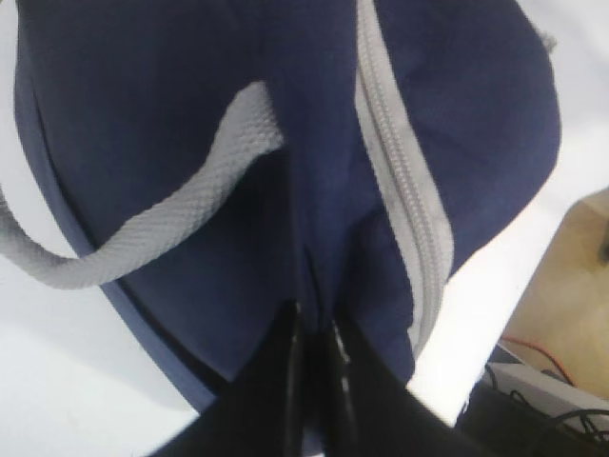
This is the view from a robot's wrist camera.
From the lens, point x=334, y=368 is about 8.7 cm away.
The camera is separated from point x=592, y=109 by 43.0 cm.
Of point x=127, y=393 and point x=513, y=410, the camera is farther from point x=513, y=410.
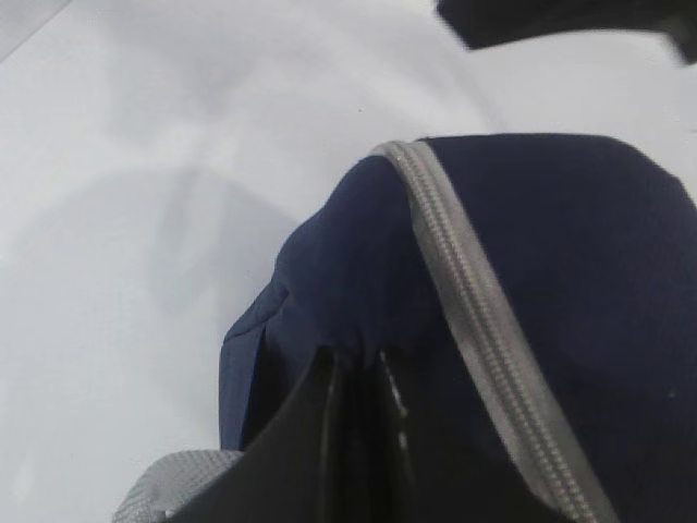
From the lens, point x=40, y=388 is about 31.3 cm away.
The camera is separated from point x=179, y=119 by 37.2 cm.
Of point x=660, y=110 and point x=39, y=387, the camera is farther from point x=660, y=110.
